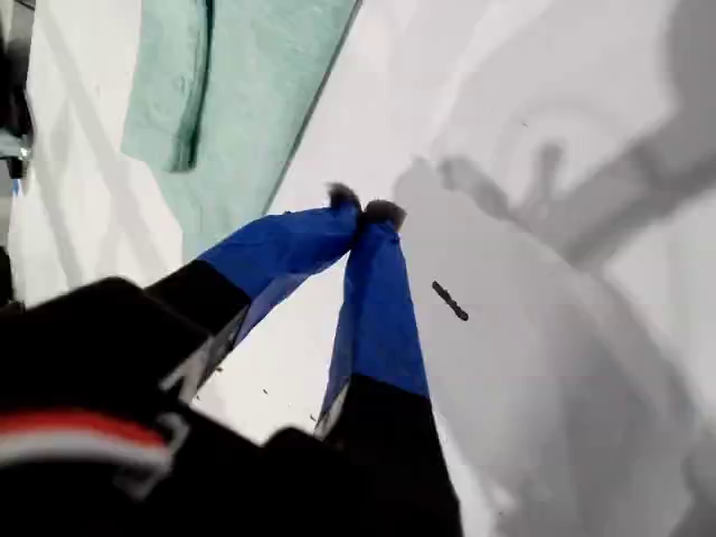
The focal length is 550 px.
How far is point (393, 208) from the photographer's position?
0.687 ft

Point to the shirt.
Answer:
(242, 101)
